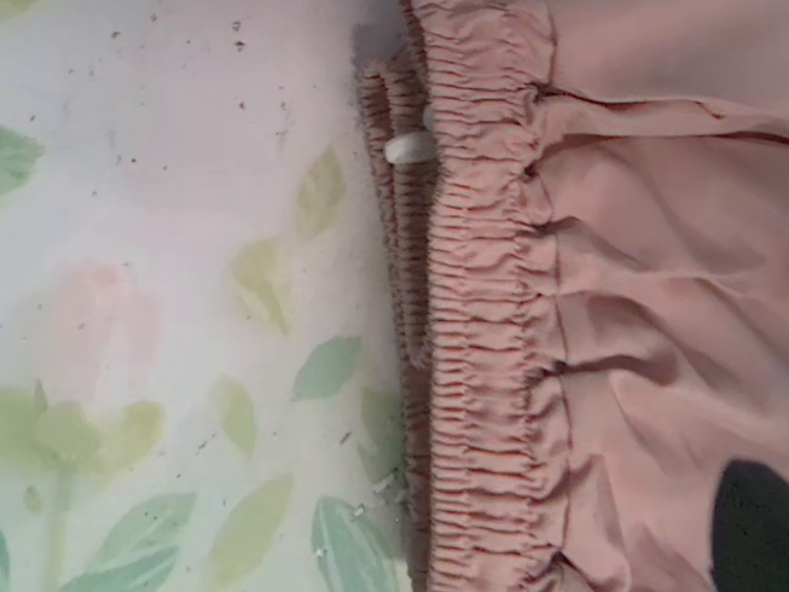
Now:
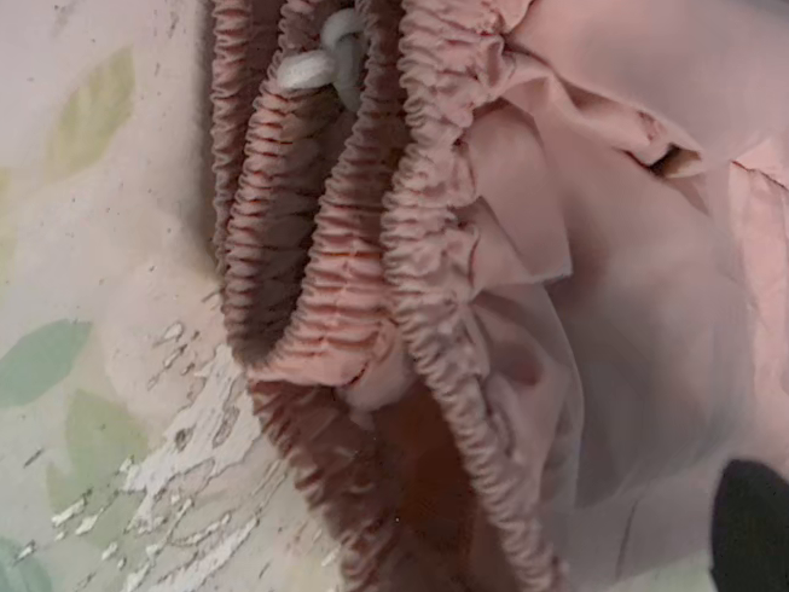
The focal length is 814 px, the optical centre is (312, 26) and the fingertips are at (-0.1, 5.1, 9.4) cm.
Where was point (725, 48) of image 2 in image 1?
[788, 22]
